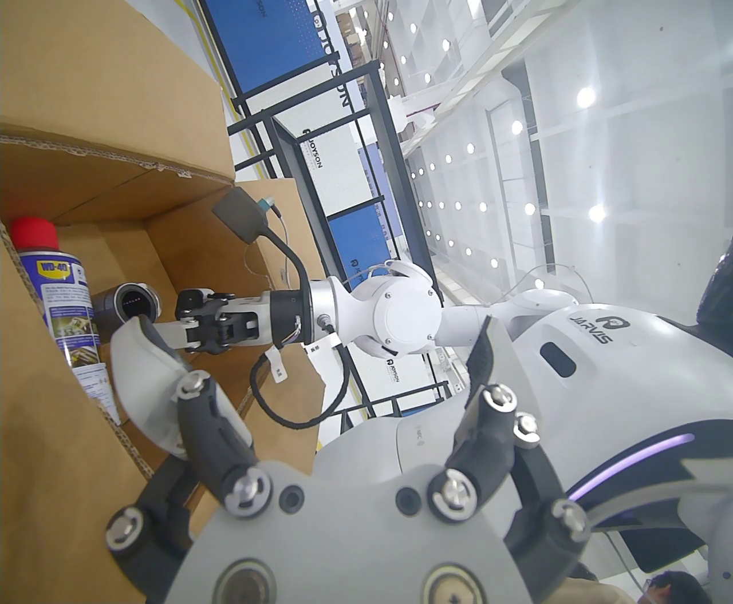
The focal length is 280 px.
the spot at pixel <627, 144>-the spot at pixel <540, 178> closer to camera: spot at pixel <627, 144>
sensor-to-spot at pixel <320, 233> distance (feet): 3.6
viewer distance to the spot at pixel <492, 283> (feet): 20.8
